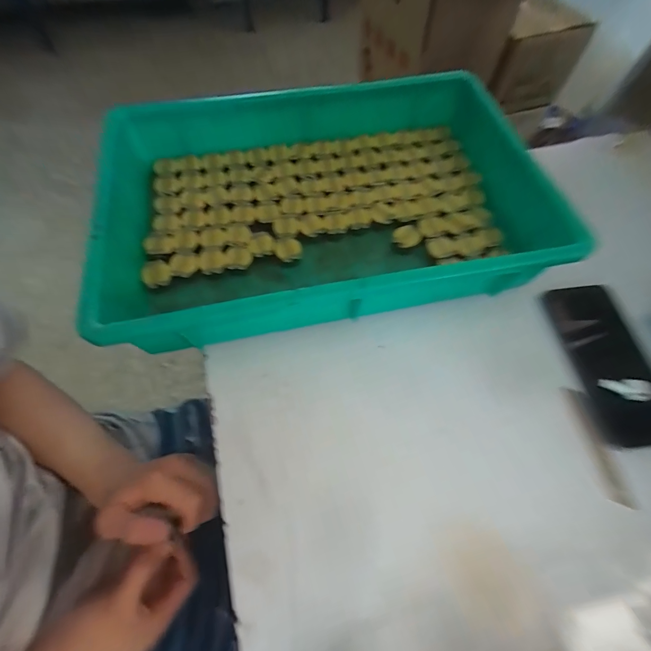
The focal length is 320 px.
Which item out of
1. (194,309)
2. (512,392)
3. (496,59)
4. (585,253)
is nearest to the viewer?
(194,309)

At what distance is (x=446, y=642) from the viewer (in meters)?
0.213

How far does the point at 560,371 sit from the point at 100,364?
1.259 metres

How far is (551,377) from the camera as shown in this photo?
0.301m

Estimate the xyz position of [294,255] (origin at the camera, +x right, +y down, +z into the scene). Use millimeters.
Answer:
(-32, -73, 332)

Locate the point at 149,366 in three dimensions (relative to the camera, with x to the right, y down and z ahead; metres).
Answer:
(-0.601, 0.140, 1.086)

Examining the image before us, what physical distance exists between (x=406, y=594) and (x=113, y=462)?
308 millimetres

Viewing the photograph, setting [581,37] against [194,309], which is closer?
[194,309]

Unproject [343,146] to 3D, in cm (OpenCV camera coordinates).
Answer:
(2.3, -22.7, 40.3)

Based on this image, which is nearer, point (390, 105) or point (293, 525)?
point (293, 525)

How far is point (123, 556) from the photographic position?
0.300 m

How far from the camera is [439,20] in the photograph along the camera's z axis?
0.687m

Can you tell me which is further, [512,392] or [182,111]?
[182,111]

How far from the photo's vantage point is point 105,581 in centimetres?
28.9

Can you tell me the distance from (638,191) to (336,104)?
44.0 cm

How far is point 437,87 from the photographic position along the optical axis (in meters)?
0.390

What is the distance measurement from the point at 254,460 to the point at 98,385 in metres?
1.038

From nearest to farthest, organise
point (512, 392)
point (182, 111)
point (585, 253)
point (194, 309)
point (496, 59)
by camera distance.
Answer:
point (194, 309) → point (585, 253) → point (512, 392) → point (182, 111) → point (496, 59)

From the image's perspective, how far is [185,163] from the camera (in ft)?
1.293

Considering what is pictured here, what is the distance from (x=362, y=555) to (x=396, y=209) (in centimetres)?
33.6

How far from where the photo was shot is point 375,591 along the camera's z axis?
234 mm

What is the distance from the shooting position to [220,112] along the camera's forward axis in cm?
35.5

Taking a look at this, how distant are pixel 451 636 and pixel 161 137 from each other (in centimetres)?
53.0
